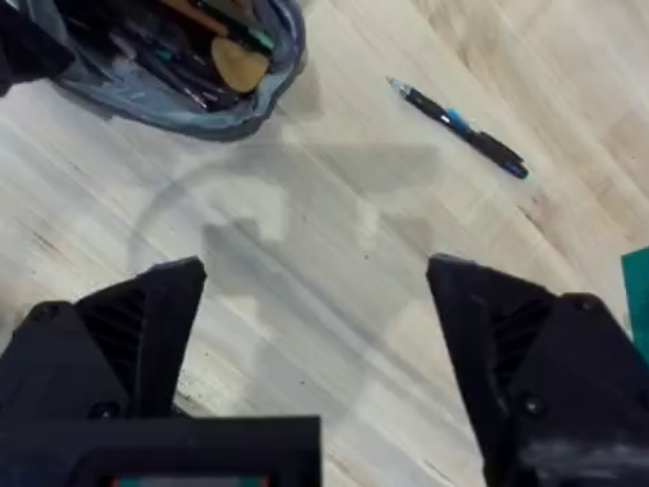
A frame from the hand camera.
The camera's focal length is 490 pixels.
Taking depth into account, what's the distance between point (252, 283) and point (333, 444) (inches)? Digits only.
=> 6.9
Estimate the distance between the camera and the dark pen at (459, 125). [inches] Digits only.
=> 16.1
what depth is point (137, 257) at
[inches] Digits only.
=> 15.7
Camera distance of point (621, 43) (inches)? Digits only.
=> 16.6
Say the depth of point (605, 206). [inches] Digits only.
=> 17.9
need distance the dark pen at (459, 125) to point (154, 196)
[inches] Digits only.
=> 10.0
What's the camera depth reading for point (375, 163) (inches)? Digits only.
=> 16.2
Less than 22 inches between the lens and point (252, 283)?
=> yes
